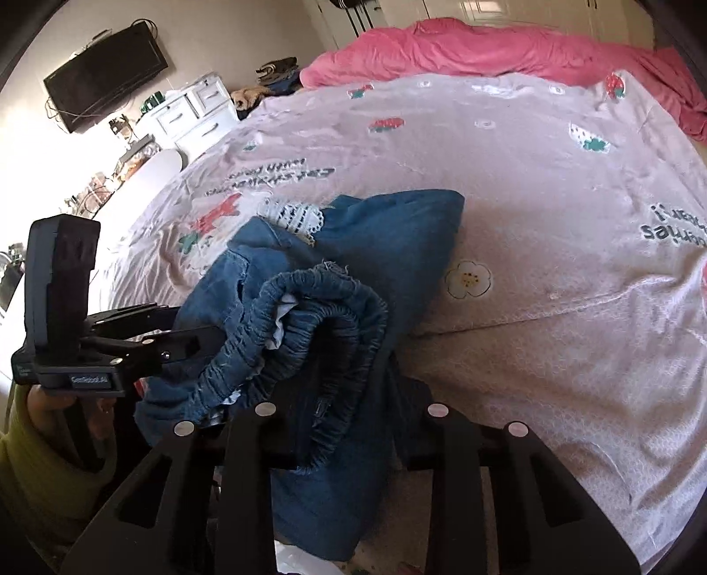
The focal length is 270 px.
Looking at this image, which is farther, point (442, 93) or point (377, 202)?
point (442, 93)

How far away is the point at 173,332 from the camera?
12.8 centimetres

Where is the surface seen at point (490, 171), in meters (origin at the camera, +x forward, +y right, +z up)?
(0.220, 0.135, 0.116)

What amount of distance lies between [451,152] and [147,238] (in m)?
0.526

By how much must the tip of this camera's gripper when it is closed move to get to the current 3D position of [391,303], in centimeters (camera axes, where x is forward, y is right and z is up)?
(0.6, 1.9, 3.1)

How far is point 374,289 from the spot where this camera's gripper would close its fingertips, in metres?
0.042

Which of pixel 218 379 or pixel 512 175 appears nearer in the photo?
pixel 218 379

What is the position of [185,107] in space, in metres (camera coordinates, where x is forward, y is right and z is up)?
(1.045, -0.928, 1.031)

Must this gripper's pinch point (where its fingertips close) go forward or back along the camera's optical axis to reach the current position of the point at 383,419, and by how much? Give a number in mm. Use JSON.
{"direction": "back", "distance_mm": 20}

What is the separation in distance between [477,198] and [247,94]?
5.919 ft

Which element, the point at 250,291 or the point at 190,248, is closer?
the point at 250,291

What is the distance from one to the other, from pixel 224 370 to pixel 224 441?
52 mm

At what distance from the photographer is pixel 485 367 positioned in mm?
120

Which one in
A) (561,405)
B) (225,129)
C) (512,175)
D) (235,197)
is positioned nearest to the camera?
(561,405)

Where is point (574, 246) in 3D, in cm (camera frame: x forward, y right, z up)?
(14.5, 16.2, 3.2)

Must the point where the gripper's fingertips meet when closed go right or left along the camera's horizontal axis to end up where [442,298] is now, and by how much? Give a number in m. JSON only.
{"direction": "right", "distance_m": 0.054}

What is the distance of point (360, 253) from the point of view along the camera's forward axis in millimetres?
167

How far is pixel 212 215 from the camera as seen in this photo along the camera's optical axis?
0.351m

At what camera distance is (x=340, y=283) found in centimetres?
11.8

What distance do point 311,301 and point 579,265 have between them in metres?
0.175

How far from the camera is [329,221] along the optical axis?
19.5 cm

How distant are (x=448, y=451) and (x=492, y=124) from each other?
37.9 centimetres

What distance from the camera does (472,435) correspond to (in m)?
0.062

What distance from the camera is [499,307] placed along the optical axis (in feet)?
0.459

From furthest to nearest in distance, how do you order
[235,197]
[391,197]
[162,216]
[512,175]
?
[162,216]
[235,197]
[512,175]
[391,197]

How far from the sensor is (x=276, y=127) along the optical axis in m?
0.517

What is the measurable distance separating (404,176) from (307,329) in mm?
207
